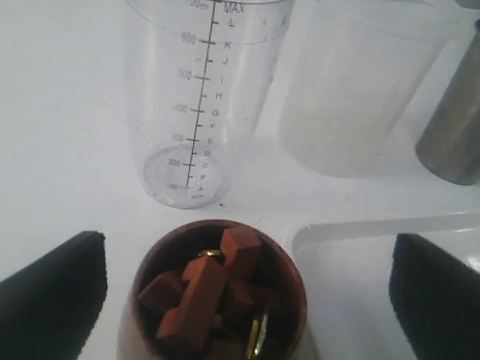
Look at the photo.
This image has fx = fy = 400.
Question: Rebuilding this photo as paper cutout layers, should the frosted tumbler at [366, 76] be placed behind the squat brown-gold cup at [220, 295]?
Answer: yes

Question: If you flipped this picture across its vertical axis, on which side of the squat brown-gold cup at [220, 295] would the frosted tumbler at [366, 76] be: left or right?
Answer: left

Question: Treating the picture as a map oriented with south at the top, which is further south: the squat brown-gold cup at [220, 295] or the frosted tumbler at [366, 76]?
Answer: the frosted tumbler

Question: If the camera pans right, will the frosted tumbler at [366, 76] drift toward the middle of the frame?
Answer: yes

